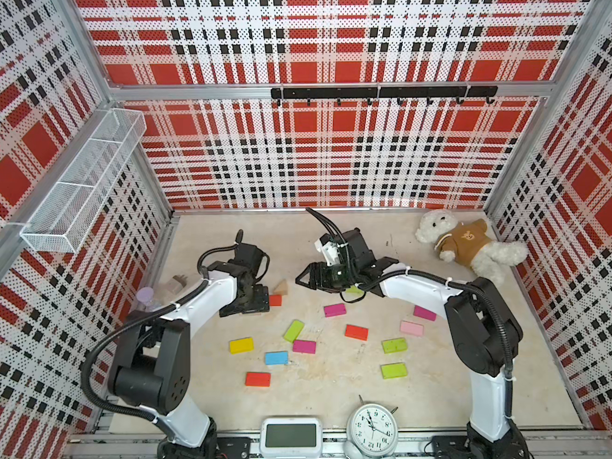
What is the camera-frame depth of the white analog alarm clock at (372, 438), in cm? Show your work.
Physical size ≈ 10.6 cm
Opposite edges: (347, 435), (396, 442)
Size in pixels = √((396 - 347)² + (442 - 435)²) = 49 px
Focal length ≈ 340 px
Depth = focal length · physical size / size in pixels = 340 · 10.6 / 49 = 73.6 cm
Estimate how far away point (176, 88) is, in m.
0.907
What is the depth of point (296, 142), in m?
1.074
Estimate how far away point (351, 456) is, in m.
0.716
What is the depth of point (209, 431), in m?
0.658
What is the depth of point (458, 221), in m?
1.081
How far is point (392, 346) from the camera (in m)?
0.903
